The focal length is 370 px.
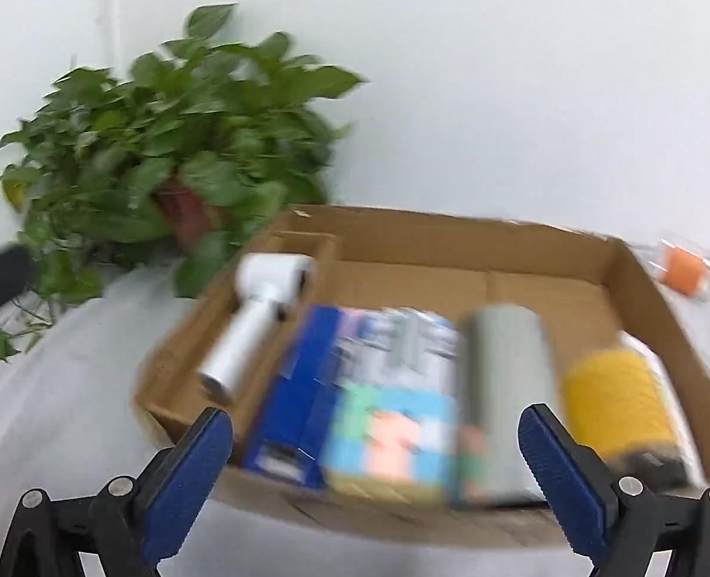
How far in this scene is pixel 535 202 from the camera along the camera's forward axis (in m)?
0.512

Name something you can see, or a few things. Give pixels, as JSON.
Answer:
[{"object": "pastel blocks", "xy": [397, 438]}]

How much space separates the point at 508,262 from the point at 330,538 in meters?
0.358

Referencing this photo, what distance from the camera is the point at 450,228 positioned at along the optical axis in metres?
0.410

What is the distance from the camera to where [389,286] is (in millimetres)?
416

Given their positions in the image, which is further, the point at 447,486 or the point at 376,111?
the point at 376,111

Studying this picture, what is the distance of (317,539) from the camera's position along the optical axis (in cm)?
18.8

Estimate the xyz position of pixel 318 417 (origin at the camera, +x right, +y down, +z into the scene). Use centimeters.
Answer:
(-2.2, 7.8, 21.0)

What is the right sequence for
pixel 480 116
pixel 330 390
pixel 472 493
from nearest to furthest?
1. pixel 472 493
2. pixel 330 390
3. pixel 480 116

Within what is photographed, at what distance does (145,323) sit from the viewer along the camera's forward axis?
366 mm

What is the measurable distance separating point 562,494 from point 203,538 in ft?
0.722

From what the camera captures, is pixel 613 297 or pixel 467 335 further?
pixel 613 297

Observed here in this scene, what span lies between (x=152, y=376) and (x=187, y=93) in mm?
354

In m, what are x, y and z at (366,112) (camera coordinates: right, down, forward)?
(0.015, -0.268, 0.508)

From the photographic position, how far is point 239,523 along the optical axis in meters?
0.193

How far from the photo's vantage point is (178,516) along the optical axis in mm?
68

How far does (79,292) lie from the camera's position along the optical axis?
0.404 meters

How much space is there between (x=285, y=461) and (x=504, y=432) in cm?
12.8
